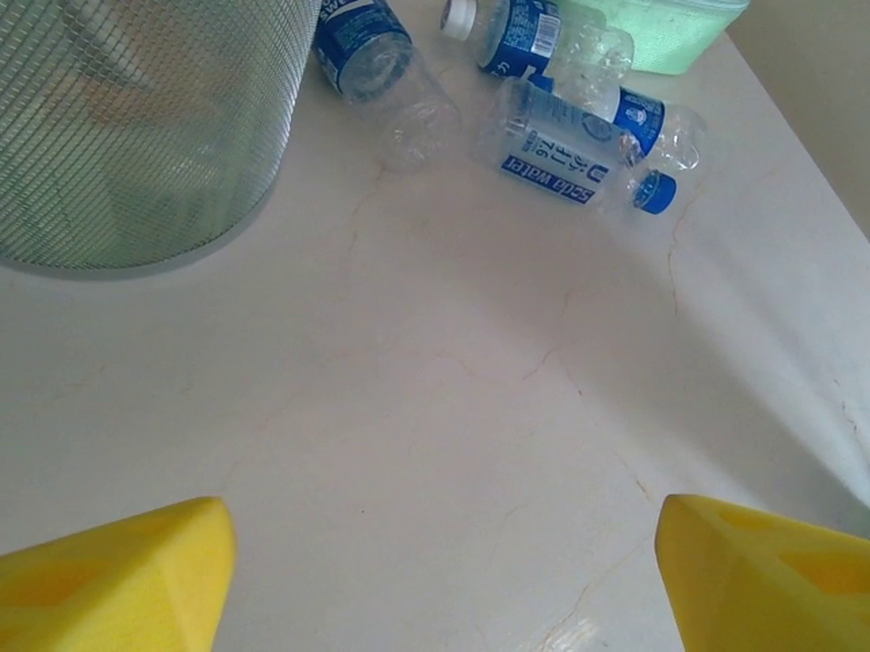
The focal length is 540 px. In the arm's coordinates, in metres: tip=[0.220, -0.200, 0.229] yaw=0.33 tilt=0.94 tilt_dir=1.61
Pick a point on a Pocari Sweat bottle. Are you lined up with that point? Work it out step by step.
Pocari Sweat bottle: pixel (370, 60)
Spot straight below the gripper: (297, 559)
Error right in the image ≈ 0.011 m
Error up in the image ≈ 0.307 m
Image right, in the arm's axes = (cos(yaw), sin(yaw)) = (cos(0.33), sin(0.33)) = (0.946, 0.324)
Image up, in the arm's axes = (-sin(yaw), cos(yaw)) = (-0.324, 0.946)
Move = error right × image right + error up × image up = 0.011 × (0.946, 0.324) + 0.307 × (-0.324, 0.946) = (-0.089, 0.294) m
New position = tip + move = (0.220, -0.200) + (-0.089, 0.294) = (0.131, 0.094) m
Distance to move = √((-0.089)² + 0.294²) = 0.307 m
Lined up (within 0.02 m)? 0.307 ≥ 0.02, so no
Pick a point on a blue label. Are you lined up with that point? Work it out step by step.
Blue label: pixel (530, 37)
Spot straight below the gripper: (297, 559)
Error right in the image ≈ 0.136 m
Error up in the image ≈ 0.377 m
Image right, in the arm's axes = (cos(yaw), sin(yaw)) = (cos(0.33), sin(0.33)) = (0.946, 0.324)
Image up, in the arm's axes = (-sin(yaw), cos(yaw)) = (-0.324, 0.946)
Move = error right × image right + error up × image up = 0.136 × (0.946, 0.324) + 0.377 × (-0.324, 0.946) = (0.007, 0.401) m
New position = tip + move = (0.220, -0.200) + (0.007, 0.401) = (0.227, 0.201) m
Distance to move = √(0.007² + 0.401²) = 0.401 m
Lined up (within 0.02 m)? 0.401 ≥ 0.02, so no
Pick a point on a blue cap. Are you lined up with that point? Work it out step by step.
Blue cap: pixel (657, 190)
Spot straight below the gripper: (297, 559)
Error right in the image ≈ 0.250 m
Error up in the image ≈ 0.269 m
Image right, in the arm's axes = (cos(yaw), sin(yaw)) = (cos(0.33), sin(0.33)) = (0.946, 0.324)
Image up, in the arm's axes = (-sin(yaw), cos(yaw)) = (-0.324, 0.946)
Move = error right × image right + error up × image up = 0.250 × (0.946, 0.324) + 0.269 × (-0.324, 0.946) = (0.149, 0.335) m
New position = tip + move = (0.220, -0.200) + (0.149, 0.335) = (0.369, 0.135) m
Distance to move = √(0.149² + 0.335²) = 0.367 m
Lined up (within 0.02 m)? 0.367 ≥ 0.02, so no
